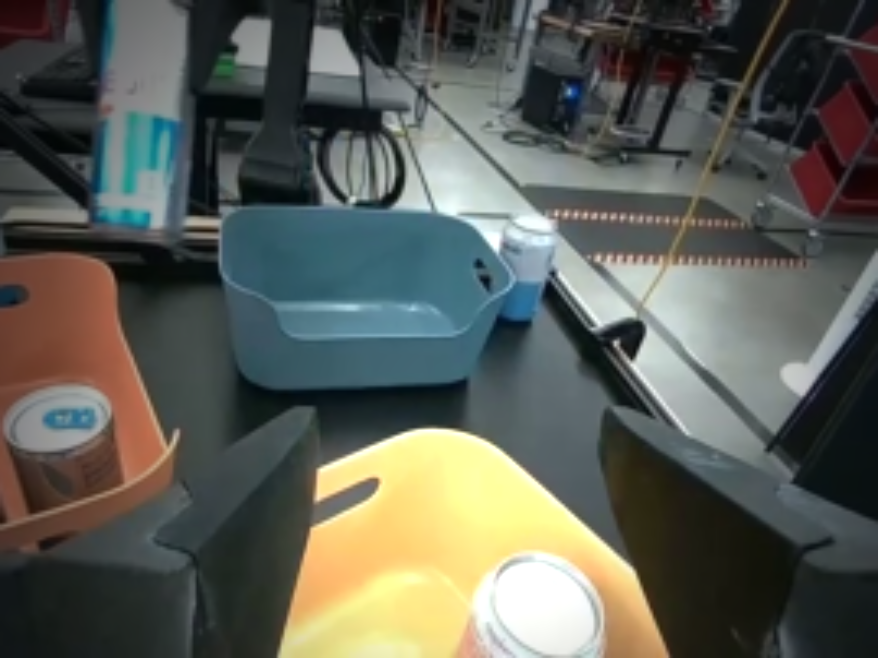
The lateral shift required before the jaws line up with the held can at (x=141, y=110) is 15.4 cm to the left.
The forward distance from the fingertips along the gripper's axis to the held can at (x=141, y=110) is 25.1 cm.
